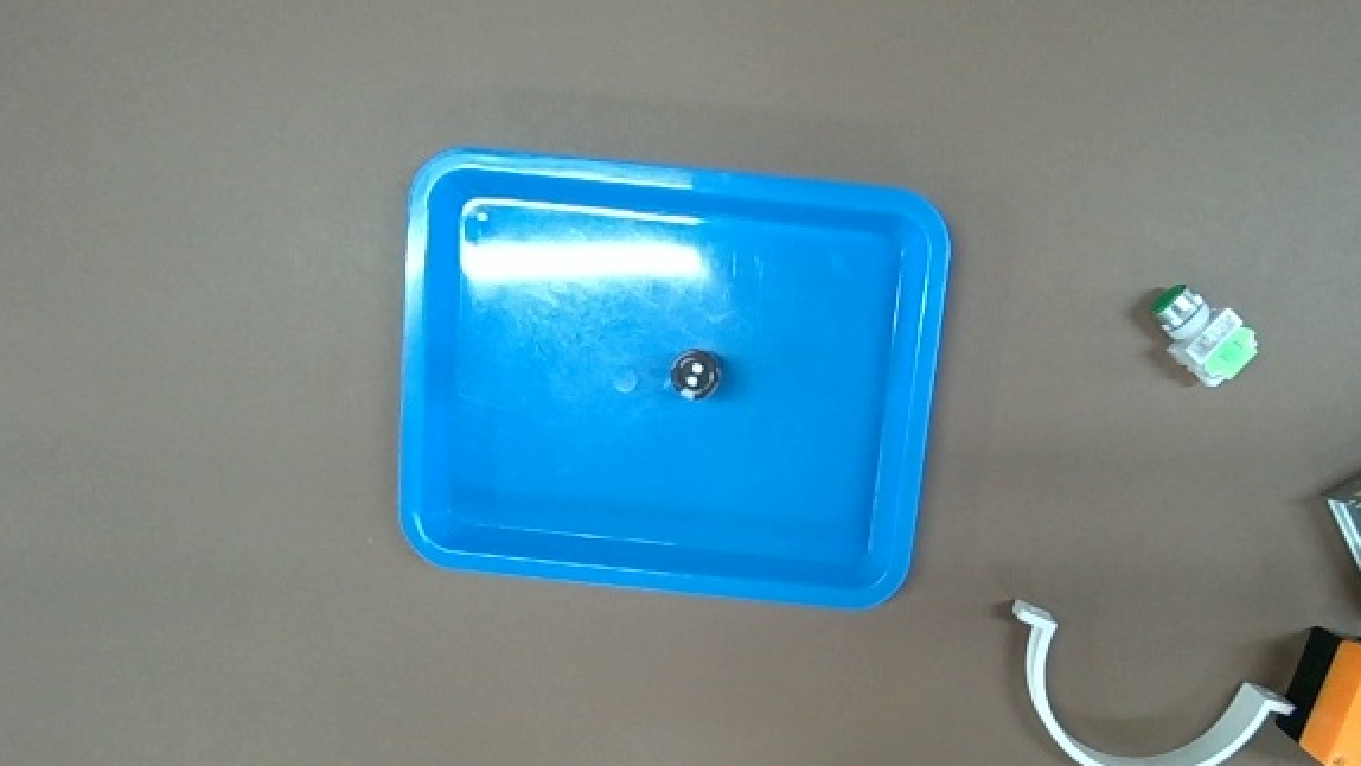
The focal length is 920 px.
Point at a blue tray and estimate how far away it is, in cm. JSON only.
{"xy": [563, 276], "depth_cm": 59.1}
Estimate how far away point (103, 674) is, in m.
0.645
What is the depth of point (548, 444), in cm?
61.0
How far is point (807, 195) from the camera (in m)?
0.554
